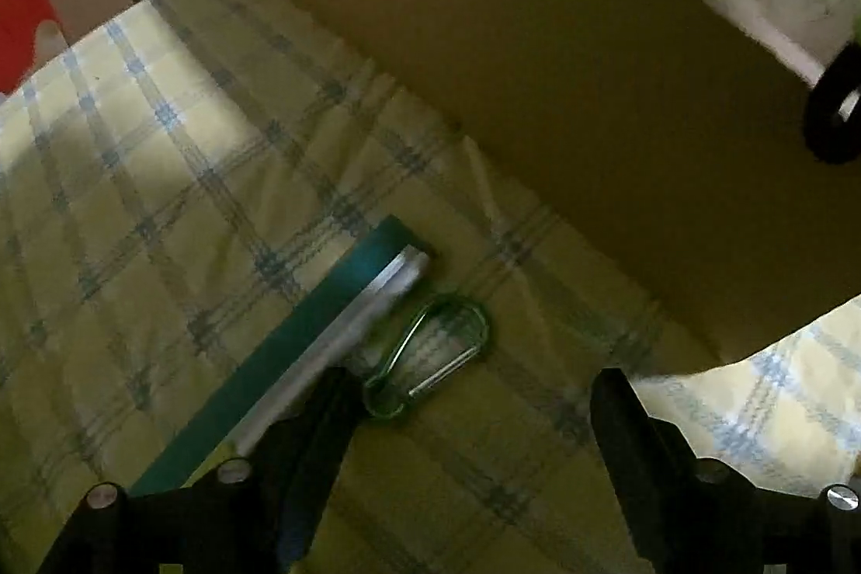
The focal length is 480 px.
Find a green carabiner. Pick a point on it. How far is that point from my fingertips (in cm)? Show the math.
Where the fingertips would meet: pixel (472, 380), depth ≈ 13.1 cm
Green carabiner: pixel (431, 352), depth ≈ 13.1 cm
Ahead = object depth - fingertip depth = 13.1 - 13.1 = 0.0 cm
Right of the fingertips ≈ -1.1 cm
Down from the fingertips ≈ -0.8 cm
Straight-line distance = √(ahead² + right² + down²) = √(0.0² + (-1.1)² + (-0.8)²) = 1.4 cm
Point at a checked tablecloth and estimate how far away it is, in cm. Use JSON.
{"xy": [166, 126], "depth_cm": 15.8}
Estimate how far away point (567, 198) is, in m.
0.15
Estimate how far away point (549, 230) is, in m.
0.15
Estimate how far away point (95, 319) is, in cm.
12.1
